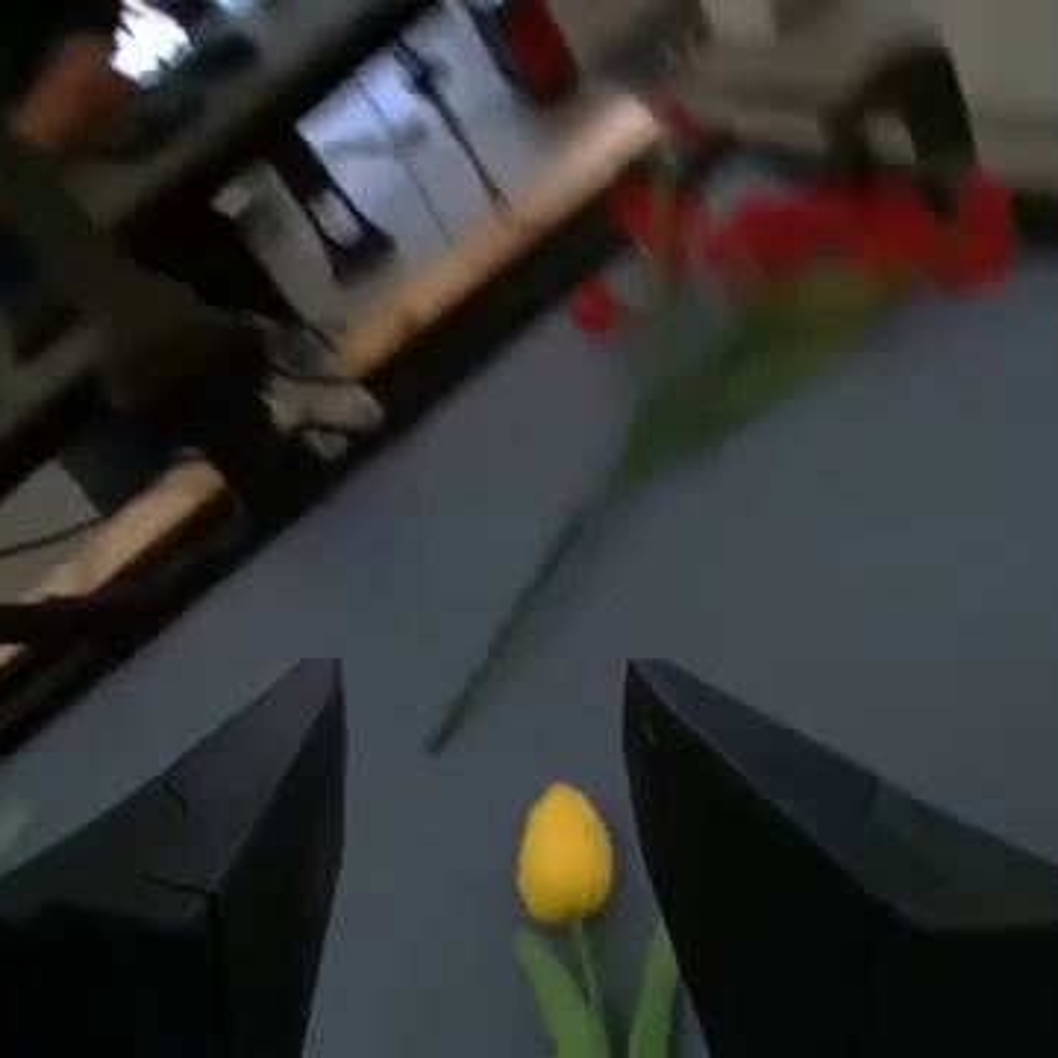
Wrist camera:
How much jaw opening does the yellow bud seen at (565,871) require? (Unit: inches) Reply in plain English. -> Width-wise, the yellow bud seen at (565,871) comes in at 1.2 in.
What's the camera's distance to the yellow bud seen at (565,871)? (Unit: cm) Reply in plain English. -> The estimated depth of the yellow bud seen at (565,871) from the camera is 33.1 cm.
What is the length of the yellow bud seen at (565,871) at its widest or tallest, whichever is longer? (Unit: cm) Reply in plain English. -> The longest visible dimension of the yellow bud seen at (565,871) is 4.8 cm.
